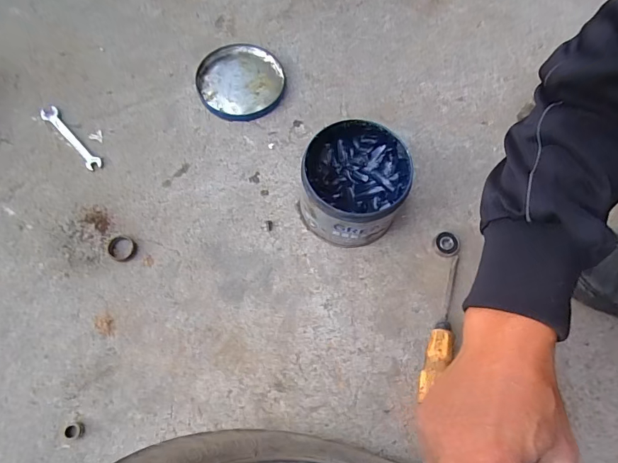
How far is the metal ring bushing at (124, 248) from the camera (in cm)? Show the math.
Opposite edges: (106, 248), (138, 248)
True span across the view ≈ 3.8 cm
Apparent span = 138 − 106 = 32 px
Focal length ≈ 400 px
Depth = focal length × true span / apparent span = 400 × 3.8 / 32 = 47.5 cm
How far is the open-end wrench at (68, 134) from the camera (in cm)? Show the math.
Opposite edges: (44, 108), (99, 168)
True span across the view ≈ 10.9 cm
Apparent span = √((99 − 44)² + (168 − 108)²) = 81 px
Depth = focal length × true span / apparent span = 400 × 10.9 / 81 = 53.8 cm
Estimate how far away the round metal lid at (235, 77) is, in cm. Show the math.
Opposite edges: (195, 82), (286, 82)
True span across the view ≈ 13.1 cm
Apparent span = 286 − 195 = 91 px
Depth = focal length × true span / apparent span = 400 × 13.1 / 91 = 57.6 cm
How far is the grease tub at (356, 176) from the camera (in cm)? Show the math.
Opposite edges: (356, 119), (356, 247)
True span across the view ≈ 15.4 cm
Apparent span = 247 − 119 = 128 px
Depth = focal length × true span / apparent span = 400 × 15.4 / 128 = 48.1 cm
